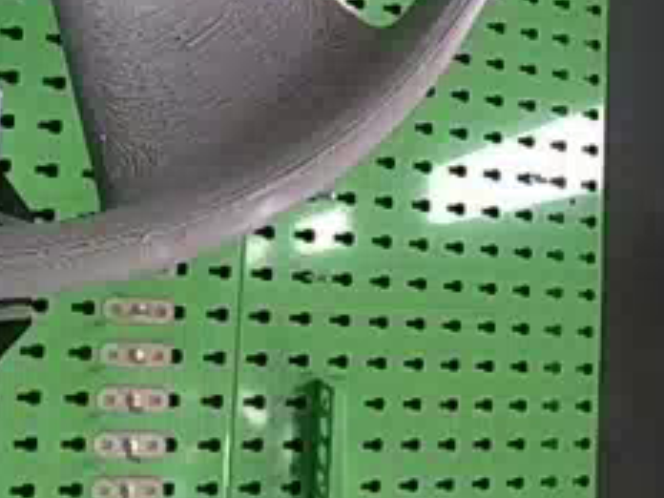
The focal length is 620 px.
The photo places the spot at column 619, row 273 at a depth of 36.6 inches.
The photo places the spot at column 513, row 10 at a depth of 32.7 inches.
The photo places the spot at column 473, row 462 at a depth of 30.3 inches.
